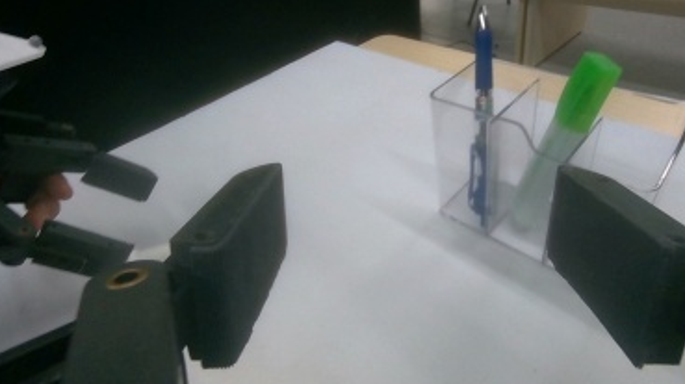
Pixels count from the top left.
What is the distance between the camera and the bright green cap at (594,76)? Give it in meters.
about 0.213 m
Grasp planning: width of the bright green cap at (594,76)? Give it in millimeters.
about 20 mm
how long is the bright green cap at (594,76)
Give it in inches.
about 1.7 in
